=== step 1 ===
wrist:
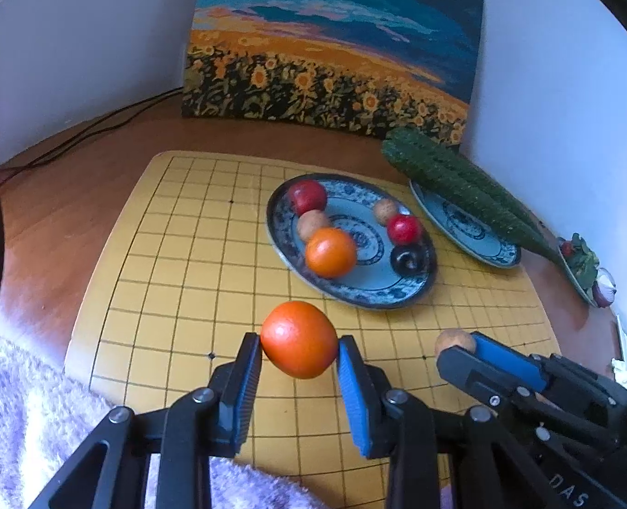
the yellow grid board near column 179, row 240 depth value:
18.9 cm
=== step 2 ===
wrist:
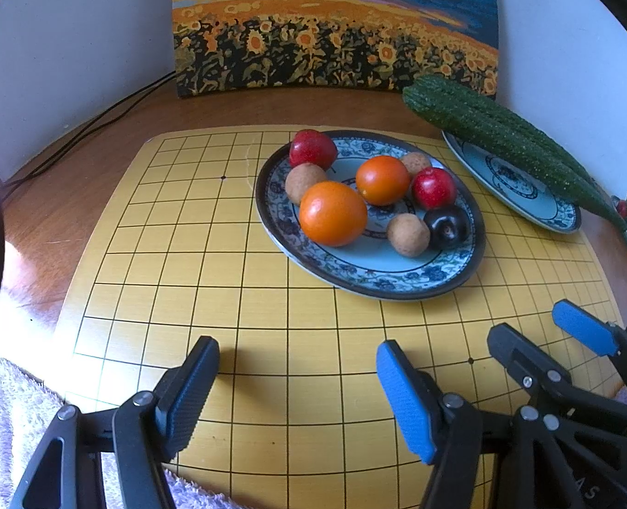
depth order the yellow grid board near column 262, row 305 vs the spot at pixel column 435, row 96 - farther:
The spot at pixel column 435, row 96
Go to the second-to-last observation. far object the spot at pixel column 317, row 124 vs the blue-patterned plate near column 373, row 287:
The spot at pixel column 317, row 124
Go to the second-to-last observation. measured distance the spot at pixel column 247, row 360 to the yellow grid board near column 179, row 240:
13.0 cm
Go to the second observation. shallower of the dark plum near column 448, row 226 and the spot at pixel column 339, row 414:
The spot at pixel column 339, row 414
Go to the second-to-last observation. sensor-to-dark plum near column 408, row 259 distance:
20.5 cm
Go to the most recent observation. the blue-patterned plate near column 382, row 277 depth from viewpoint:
14.3 cm
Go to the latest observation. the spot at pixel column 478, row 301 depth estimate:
14.6 cm
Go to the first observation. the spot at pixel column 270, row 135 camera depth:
34.1 cm
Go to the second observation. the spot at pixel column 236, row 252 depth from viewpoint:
15.2 cm
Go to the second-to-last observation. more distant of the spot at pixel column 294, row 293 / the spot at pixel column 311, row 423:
The spot at pixel column 294, row 293
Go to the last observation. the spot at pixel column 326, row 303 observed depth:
13.8 cm
